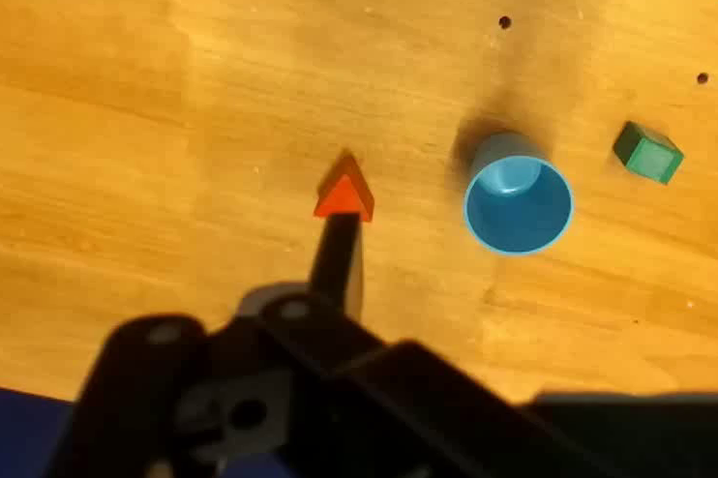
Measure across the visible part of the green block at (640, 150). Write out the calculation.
Real size: about 5.7 cm
Edge pixels: (616, 138), (677, 169)
Size in the image = sqrt((677 - 616)^2 + (169 - 138)^2) = 68 px
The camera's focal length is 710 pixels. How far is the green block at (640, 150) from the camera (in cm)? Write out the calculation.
Distance = focal length * real size / size in the image = 710 * 5.7 / 68 = 59.5 cm
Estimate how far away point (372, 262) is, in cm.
64.1
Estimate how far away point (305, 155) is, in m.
0.60
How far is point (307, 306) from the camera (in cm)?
11.4
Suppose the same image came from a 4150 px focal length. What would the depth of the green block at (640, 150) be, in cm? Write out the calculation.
Distance = focal length * real size / size in the image = 4150 * 5.7 / 68 = 347.9 cm
